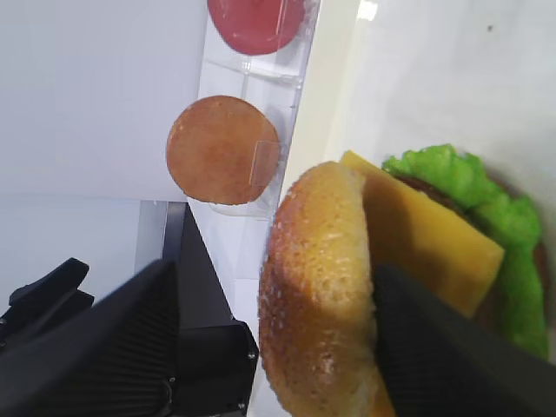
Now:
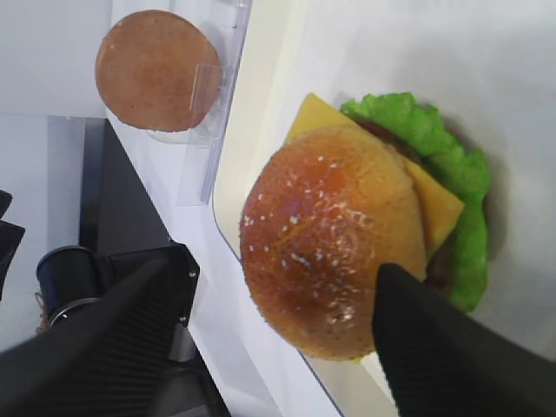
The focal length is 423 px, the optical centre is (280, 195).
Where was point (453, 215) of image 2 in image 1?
[493, 262]
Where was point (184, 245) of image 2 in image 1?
[245, 323]
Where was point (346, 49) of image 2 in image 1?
[390, 114]
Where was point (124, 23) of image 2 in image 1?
[193, 107]
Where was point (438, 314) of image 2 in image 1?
on the gripper
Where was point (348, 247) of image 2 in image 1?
moved
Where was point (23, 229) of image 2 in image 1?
[92, 298]
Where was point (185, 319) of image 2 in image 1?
[244, 406]
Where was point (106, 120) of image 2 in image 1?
[186, 203]
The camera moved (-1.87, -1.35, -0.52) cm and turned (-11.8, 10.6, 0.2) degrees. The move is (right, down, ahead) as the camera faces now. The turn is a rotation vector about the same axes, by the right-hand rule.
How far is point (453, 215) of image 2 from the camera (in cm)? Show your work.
Same point in image 1: (493, 262)
Lens distortion: small
Without the rotation = (493, 262) rotated by (11.8, -10.6, -0.2) degrees = (401, 172)
Shift in x = 401 - 453 = -52 px
Pixels from centre = 401 - 280 = 121 px
Depth = (focal length × move right - pixels from centre × move ahead) / shift = (423 × (-1.87) - 121 × (-0.52)) / (-52) = (-791.01 - (-62.92)) / (-52) = -728.09 / (-52) = 14.0 cm
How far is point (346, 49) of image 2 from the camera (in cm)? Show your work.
Same point in image 1: (390, 114)
Lens distortion: small
Without the rotation = (390, 114) rotated by (11.8, -10.6, -0.2) degrees = (313, 22)
Shift in x = 313 - 346 = -33 px
Pixels from centre = 313 - 280 = 33 px
Depth = (focal length × move right - pixels from centre × move ahead) / shift = (423 × (-1.87) - 33 × (-0.52)) / (-33) = (-791.01 - (-17.16)) / (-33) = -773.85 / (-33) = 23.4 cm
